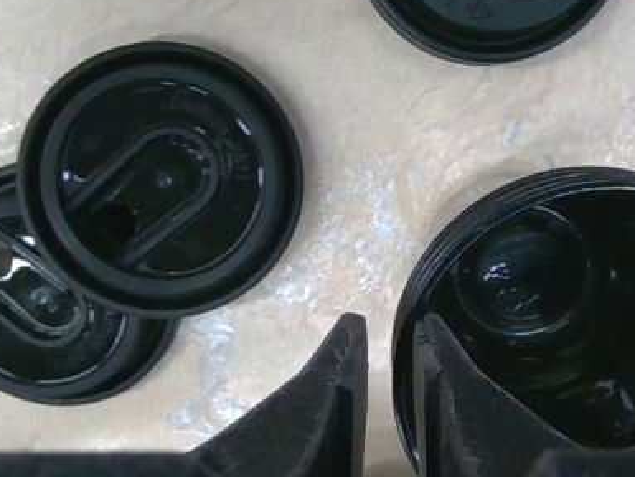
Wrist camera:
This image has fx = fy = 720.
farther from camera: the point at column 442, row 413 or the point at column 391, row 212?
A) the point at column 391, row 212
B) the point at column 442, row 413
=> A)
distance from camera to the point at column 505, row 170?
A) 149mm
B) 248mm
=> B)
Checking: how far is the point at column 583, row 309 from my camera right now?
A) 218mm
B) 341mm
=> A)
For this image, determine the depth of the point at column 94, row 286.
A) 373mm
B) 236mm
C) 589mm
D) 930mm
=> B)
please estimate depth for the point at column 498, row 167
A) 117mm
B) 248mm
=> B)
